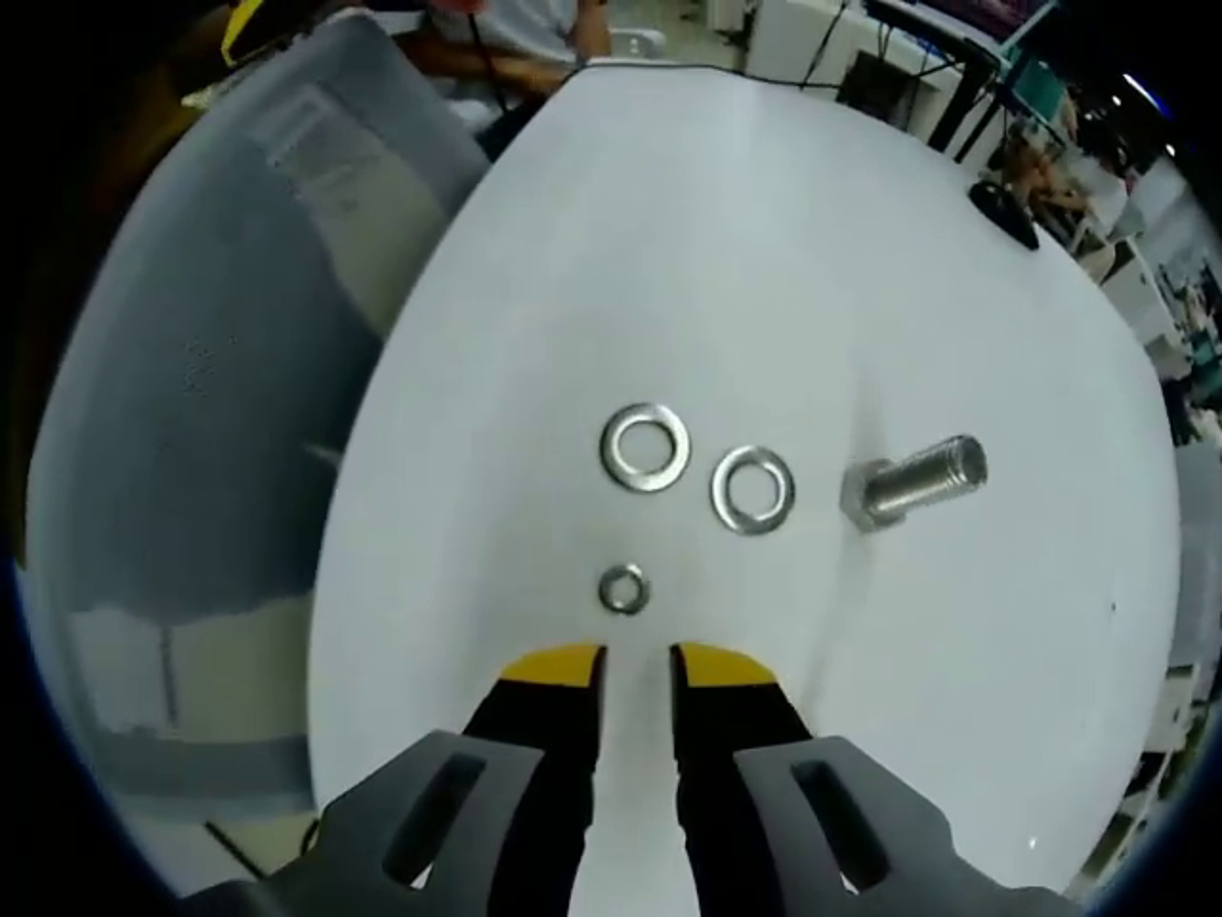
Q: Determine whether the small washer at <623, 589> is wider than 3 centimetres.
A: nope
Q: So how far away from us is the small washer at <623, 589> in this picture in centimetres? Roughly is fine. Write numbers in words.
A: fifteen centimetres
